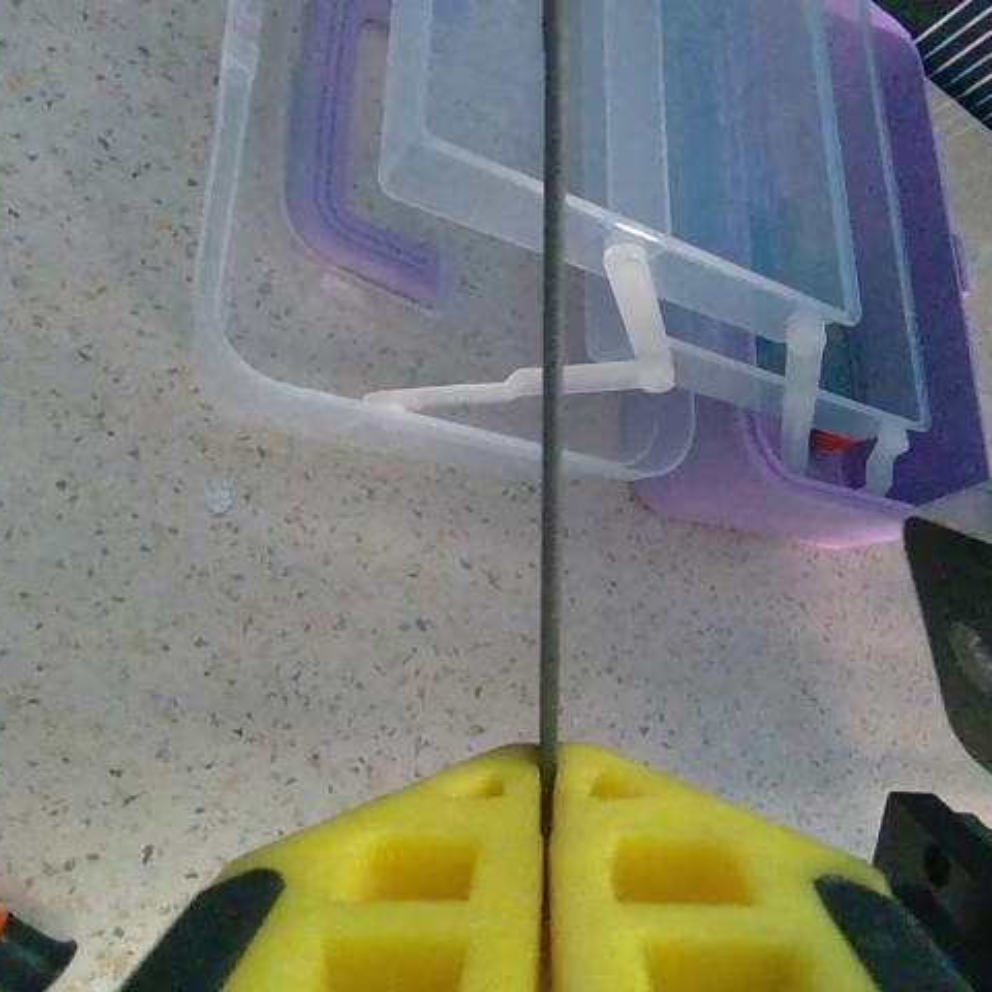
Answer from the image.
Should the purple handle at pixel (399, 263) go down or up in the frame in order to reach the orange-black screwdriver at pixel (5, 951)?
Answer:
down
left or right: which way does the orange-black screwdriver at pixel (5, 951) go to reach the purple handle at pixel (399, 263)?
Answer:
right
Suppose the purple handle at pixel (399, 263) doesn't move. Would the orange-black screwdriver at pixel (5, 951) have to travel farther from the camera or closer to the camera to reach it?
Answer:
farther
